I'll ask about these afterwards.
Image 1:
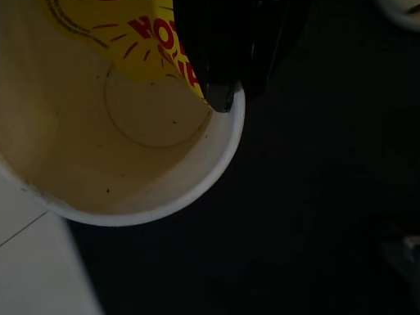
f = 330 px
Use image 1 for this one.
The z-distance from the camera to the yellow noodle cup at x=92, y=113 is 16 centimetres.
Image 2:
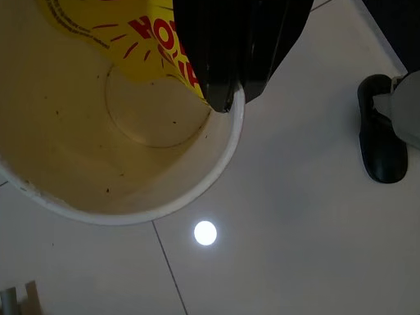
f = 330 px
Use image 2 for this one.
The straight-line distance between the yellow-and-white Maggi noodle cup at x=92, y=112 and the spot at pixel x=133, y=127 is 2 centimetres.
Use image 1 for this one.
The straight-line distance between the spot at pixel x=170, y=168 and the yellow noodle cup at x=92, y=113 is 5 centimetres.
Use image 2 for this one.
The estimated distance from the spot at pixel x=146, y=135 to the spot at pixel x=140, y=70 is 3 centimetres.
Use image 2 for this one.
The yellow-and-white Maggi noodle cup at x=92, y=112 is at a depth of 16 centimetres.
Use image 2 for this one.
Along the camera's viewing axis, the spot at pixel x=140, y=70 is 16 centimetres out.
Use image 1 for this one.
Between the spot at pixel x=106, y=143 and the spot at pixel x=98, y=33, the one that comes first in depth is the spot at pixel x=98, y=33.
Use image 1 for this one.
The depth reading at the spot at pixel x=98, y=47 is 14 centimetres.
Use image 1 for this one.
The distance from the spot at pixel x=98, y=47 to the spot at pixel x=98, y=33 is 1 centimetre.
